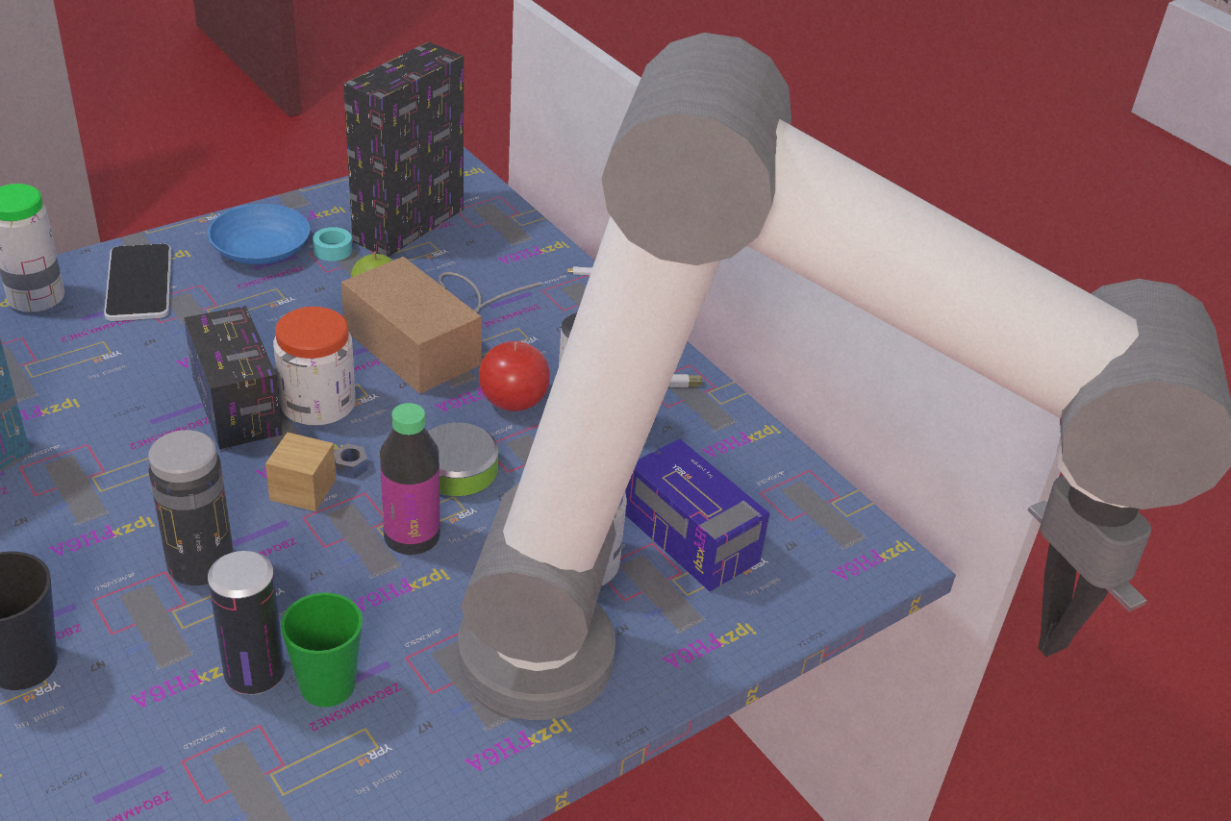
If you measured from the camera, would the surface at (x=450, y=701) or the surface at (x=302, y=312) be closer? the surface at (x=450, y=701)
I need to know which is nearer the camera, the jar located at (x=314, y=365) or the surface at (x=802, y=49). the jar located at (x=314, y=365)
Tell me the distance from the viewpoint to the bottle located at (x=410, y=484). 1.31 metres
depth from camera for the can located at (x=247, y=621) 1.16 metres
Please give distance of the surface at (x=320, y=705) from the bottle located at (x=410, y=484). 0.22 metres
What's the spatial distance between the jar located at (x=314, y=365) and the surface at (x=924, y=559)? 0.66 metres
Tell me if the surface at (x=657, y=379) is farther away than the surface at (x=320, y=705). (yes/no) no
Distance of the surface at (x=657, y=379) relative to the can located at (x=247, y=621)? 0.42 metres
